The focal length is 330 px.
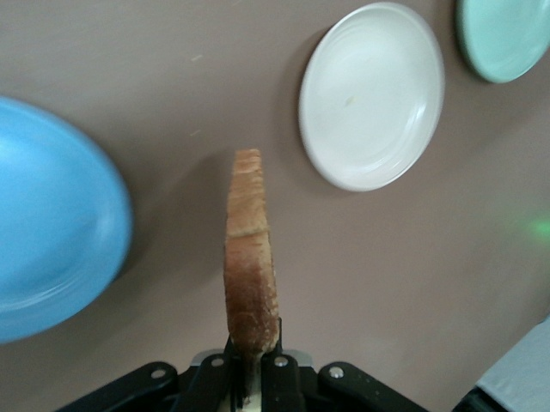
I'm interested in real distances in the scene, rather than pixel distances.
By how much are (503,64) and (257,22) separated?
1.205 ft

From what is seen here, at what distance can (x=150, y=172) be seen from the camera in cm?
31.3

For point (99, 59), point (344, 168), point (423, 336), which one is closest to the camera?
point (99, 59)

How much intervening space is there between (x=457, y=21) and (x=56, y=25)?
1.425 ft

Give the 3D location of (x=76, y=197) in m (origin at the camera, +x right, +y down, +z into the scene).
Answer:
(-0.172, -0.010, 0.283)

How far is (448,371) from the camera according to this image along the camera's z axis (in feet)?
2.305

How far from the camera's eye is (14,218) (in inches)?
10.64

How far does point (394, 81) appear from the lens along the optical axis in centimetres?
39.5

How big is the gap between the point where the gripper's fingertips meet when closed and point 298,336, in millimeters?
330

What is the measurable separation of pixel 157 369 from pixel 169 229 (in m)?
0.242

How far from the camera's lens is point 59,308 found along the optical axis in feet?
0.983

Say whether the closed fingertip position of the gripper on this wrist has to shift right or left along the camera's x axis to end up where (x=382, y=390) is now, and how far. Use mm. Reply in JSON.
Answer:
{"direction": "right", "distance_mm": 42}

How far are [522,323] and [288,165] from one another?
78.8 centimetres

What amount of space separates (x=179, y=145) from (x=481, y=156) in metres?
0.468

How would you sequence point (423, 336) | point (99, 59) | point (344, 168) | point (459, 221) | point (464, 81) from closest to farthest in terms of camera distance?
point (99, 59) < point (344, 168) < point (464, 81) < point (459, 221) < point (423, 336)

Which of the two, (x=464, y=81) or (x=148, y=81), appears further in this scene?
(x=464, y=81)

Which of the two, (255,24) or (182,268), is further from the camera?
(182,268)

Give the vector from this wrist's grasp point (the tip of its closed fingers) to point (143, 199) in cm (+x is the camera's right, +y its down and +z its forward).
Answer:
(-11.9, -7.2, 15.3)

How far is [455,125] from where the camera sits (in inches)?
18.81

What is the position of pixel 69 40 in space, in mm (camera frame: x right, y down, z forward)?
(-162, -131, 256)

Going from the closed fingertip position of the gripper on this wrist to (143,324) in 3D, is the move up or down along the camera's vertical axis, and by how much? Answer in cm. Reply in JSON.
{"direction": "down", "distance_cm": 6.2}

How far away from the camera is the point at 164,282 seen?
0.354 meters

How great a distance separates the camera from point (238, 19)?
0.305 meters

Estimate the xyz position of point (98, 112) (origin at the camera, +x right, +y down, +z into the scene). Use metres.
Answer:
(-0.152, -0.083, 0.279)

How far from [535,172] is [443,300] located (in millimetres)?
294

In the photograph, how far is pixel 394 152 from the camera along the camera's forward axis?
0.425 metres

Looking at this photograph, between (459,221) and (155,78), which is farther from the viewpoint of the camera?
(459,221)
